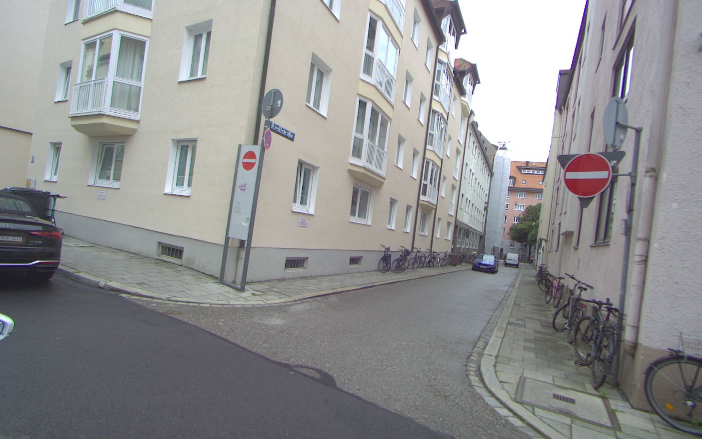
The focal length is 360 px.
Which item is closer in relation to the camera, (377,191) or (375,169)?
(375,169)

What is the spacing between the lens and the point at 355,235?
13.2 meters

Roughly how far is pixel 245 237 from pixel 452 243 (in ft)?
81.5

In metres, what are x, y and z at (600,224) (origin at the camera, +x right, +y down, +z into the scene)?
(5.55, -0.11, 8.08)

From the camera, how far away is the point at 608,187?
4812 mm

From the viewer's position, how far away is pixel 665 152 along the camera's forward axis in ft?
13.9

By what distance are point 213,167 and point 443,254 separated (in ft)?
71.1

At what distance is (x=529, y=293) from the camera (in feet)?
51.9

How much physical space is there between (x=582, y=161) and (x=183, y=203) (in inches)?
325

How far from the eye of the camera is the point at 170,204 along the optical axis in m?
9.05

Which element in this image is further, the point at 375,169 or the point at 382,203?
the point at 382,203

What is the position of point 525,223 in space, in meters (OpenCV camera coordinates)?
(35.90, -1.21, 74.86)

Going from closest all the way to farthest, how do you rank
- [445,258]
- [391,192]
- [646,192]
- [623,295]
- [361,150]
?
[646,192] → [623,295] → [361,150] → [391,192] → [445,258]

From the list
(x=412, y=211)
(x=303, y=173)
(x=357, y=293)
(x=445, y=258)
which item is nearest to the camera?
(x=357, y=293)

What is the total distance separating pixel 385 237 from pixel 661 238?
12074 mm

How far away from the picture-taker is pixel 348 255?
1286cm

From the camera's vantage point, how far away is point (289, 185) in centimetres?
930

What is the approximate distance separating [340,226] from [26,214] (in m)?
7.91

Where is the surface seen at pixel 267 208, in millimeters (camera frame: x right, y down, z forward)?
(-2037, -471, 8619)

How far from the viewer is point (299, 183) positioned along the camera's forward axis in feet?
33.2

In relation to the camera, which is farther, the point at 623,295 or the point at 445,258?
the point at 445,258

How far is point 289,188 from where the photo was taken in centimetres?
934

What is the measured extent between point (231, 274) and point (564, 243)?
1374 cm
